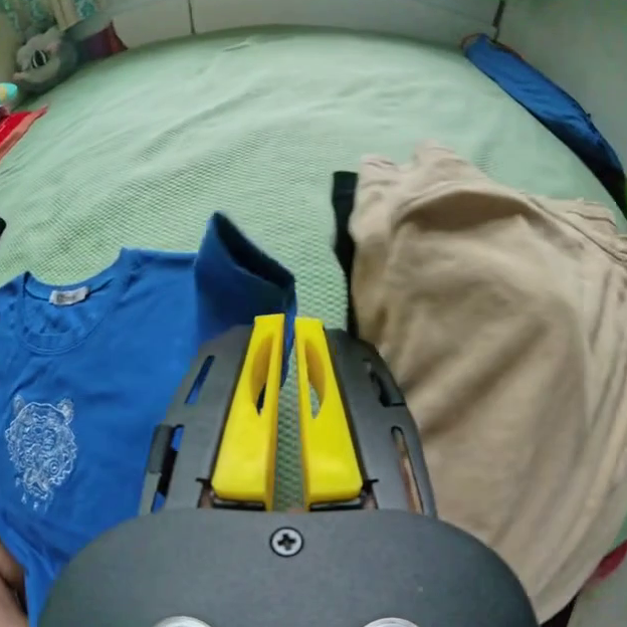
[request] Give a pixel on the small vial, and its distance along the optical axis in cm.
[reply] I don't see the small vial anywhere in the frame.
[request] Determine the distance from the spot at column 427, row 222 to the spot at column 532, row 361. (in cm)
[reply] 7.7 centimetres
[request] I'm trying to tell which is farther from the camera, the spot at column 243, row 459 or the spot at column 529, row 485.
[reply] The spot at column 529, row 485
